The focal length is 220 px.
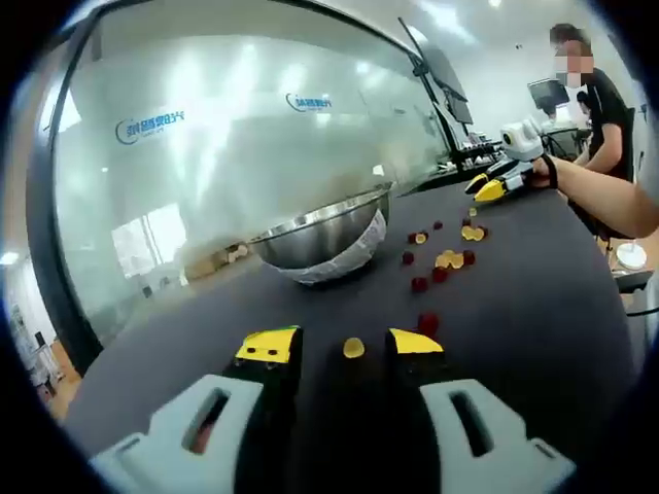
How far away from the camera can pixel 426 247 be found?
280 millimetres

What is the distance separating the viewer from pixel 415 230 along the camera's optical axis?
38.1 centimetres

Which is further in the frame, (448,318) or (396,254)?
(396,254)

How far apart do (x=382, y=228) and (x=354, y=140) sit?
88.9 centimetres

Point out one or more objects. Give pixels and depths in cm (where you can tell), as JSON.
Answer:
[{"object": "black shirt", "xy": [602, 104]}, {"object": "white wrap", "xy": [349, 261], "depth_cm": 24.6}, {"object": "steel bowl", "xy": [325, 230], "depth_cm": 21.8}, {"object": "glass wall", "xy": [238, 134]}, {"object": "black table", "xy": [535, 298]}, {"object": "white cup", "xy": [631, 253]}]

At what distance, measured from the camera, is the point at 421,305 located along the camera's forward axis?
0.534 ft

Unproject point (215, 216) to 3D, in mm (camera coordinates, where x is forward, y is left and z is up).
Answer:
(559, 349, 66)

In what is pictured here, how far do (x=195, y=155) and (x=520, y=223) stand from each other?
29.89 inches

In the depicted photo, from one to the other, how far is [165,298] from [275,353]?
57.2 cm

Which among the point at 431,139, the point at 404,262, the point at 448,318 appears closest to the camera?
the point at 448,318

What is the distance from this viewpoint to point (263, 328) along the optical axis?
8.53 inches

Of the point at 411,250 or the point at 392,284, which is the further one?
the point at 411,250

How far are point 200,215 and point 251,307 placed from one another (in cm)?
38.7

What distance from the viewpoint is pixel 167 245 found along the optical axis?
1.489ft

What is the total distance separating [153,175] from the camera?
0.424 m

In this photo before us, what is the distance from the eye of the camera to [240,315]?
274 mm

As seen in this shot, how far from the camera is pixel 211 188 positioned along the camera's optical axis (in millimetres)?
551

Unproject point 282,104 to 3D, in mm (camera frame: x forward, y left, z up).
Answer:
(727, 214, 537)
